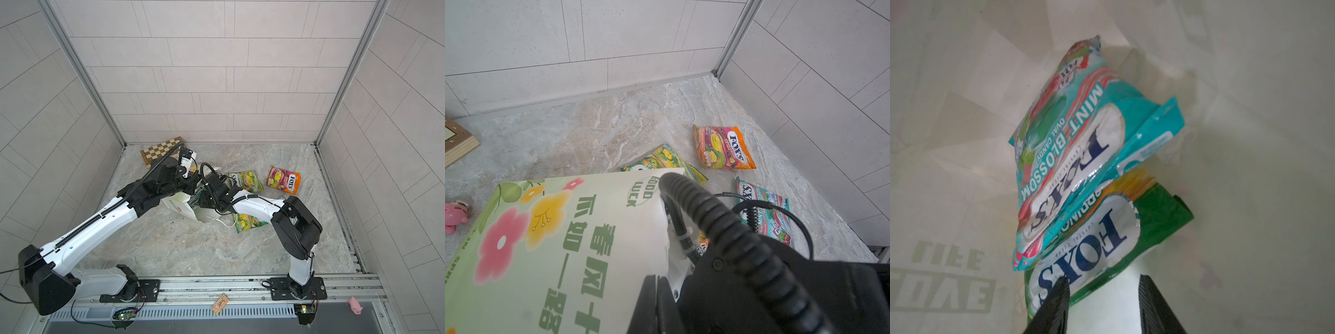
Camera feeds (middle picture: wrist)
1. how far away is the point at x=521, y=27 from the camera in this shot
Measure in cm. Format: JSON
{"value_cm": 35.0}
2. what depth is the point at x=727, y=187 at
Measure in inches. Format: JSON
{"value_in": 19.1}
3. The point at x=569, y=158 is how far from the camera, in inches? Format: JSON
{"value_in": 15.5}
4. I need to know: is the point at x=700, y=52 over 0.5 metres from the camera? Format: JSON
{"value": true}
